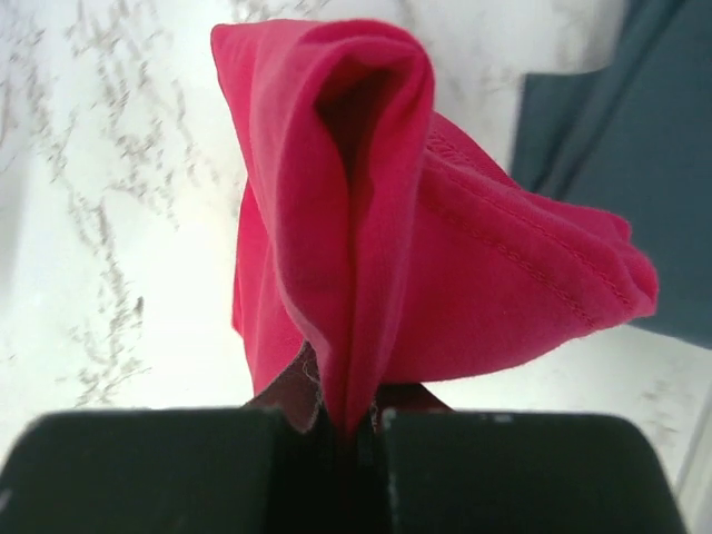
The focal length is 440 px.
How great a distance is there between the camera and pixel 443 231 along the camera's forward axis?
0.103 metres

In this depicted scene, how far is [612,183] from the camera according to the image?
240 millimetres

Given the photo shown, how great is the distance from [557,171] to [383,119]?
0.212 m

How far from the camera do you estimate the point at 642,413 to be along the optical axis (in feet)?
0.998

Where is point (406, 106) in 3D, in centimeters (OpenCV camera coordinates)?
(1.0, -3.2, 8.5)

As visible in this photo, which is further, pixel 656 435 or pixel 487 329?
pixel 656 435

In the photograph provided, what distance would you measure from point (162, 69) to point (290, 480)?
0.307 m

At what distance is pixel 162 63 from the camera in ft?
0.927

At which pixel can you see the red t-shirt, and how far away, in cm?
[445, 267], 10.3 cm

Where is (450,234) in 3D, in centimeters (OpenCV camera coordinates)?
(2.3, -0.8, 10.3)

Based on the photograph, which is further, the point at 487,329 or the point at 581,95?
the point at 581,95

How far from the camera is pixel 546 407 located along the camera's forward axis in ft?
1.000

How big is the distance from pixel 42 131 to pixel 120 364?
16.7 centimetres

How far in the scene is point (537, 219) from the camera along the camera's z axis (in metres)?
0.104

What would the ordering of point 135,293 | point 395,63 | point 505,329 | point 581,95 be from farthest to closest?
point 135,293 → point 581,95 → point 505,329 → point 395,63

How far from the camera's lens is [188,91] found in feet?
0.933

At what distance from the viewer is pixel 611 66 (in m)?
0.239

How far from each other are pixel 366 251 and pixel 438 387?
242 millimetres
